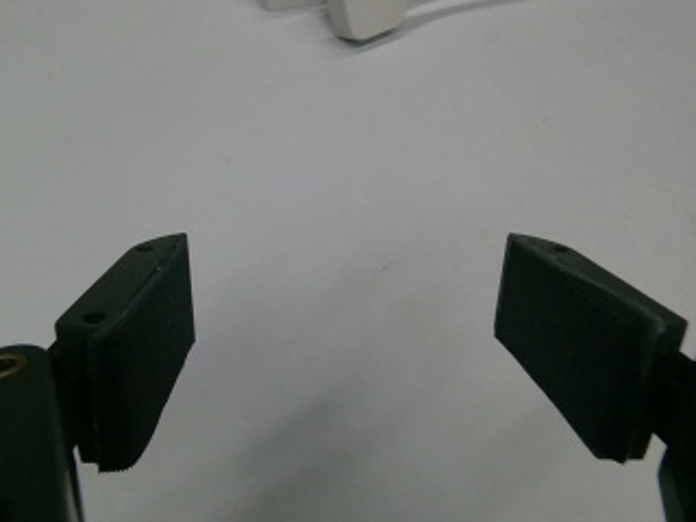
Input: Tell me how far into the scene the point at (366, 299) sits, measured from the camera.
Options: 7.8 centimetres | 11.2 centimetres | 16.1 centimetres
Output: 16.1 centimetres
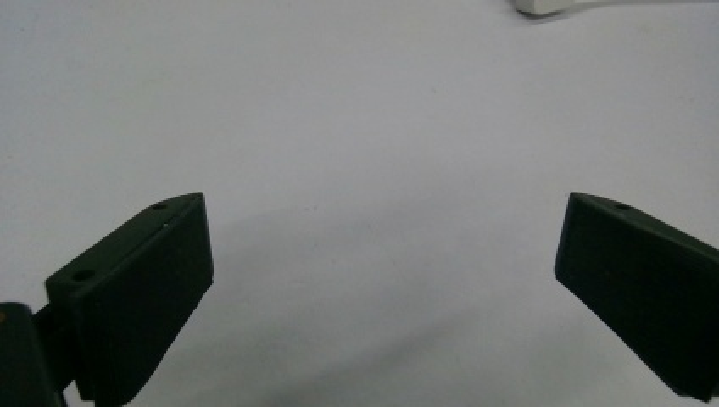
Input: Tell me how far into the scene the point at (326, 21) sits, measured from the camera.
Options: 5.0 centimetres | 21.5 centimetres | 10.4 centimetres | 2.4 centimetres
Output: 21.5 centimetres
